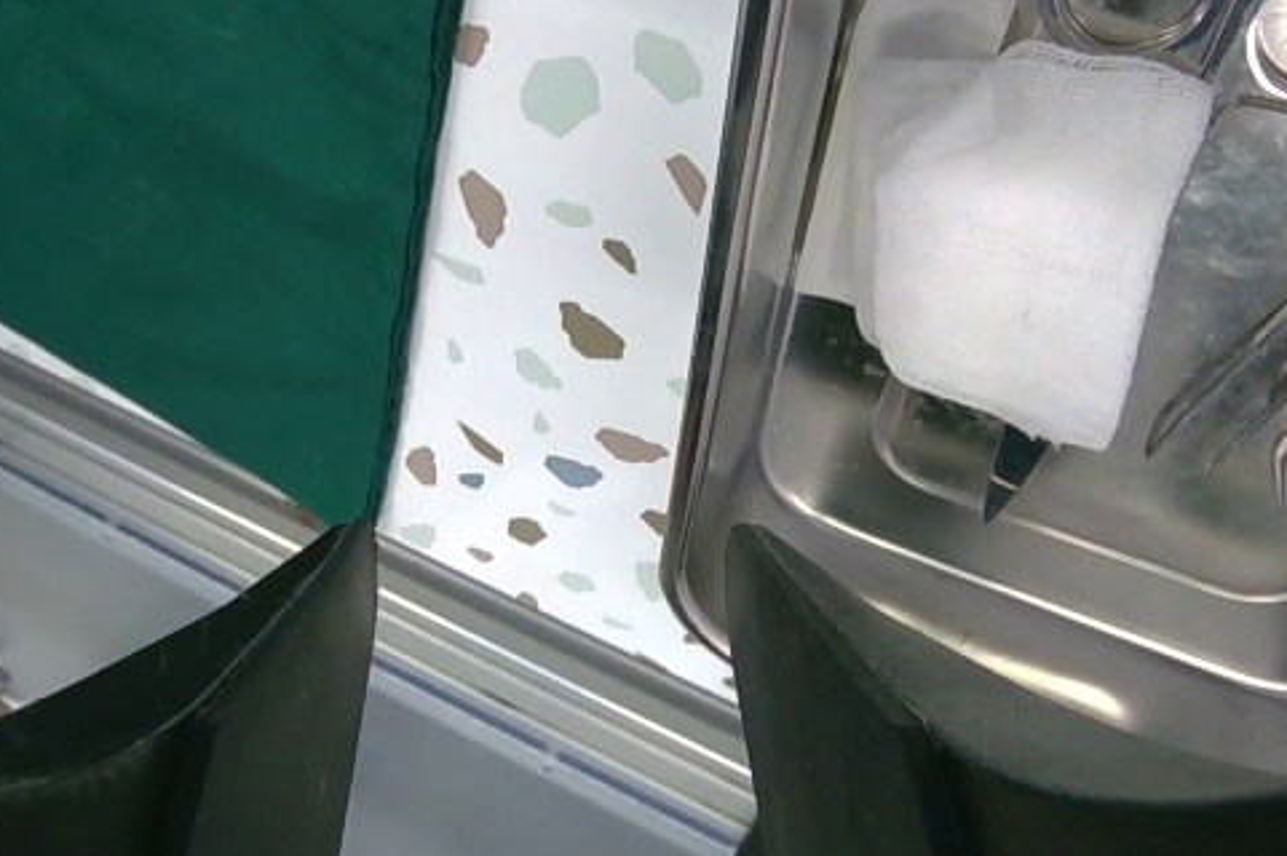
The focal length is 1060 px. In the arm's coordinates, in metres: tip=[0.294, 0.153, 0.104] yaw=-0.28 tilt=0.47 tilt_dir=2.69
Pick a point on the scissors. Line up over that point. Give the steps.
Scissors: pixel (1224, 22)
Where the gripper would land: (687, 325)
Error right in the picture ~ 0.062 m
Error up in the picture ~ 0.052 m
Picture right, in the arm's axes = (cos(yaw), sin(yaw)) = (cos(-0.28), sin(-0.28)) = (0.961, -0.276)
Picture up, in the arm's axes = (-sin(yaw), cos(yaw)) = (0.276, 0.961)
Move = error right * picture right + error up * picture up = 0.062 * (0.961, -0.276) + 0.052 * (0.276, 0.961) = (0.074, 0.033) m
Goal = tip + move = (0.294, 0.153) + (0.074, 0.033) = (0.368, 0.186) m
Distance to move = sqrt(0.074**2 + 0.033**2) = 0.081 m
Lined up to begin with (within 0.02 m)? 0.081 >= 0.02, so no
